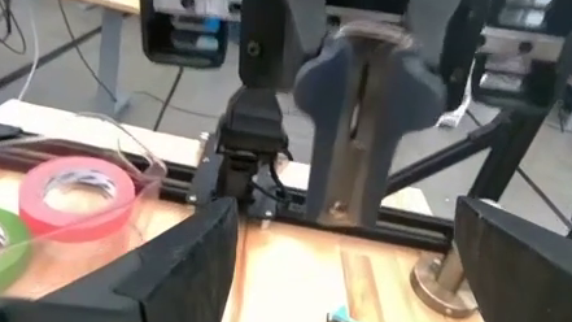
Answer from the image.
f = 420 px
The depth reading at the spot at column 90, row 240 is 473 millimeters.
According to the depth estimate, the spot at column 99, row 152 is 633 millimeters from the camera.
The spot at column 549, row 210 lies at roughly 2804 millimeters from the camera.
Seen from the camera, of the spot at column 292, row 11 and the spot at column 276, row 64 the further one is the spot at column 276, row 64.
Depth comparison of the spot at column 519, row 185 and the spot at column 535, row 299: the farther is the spot at column 519, row 185.
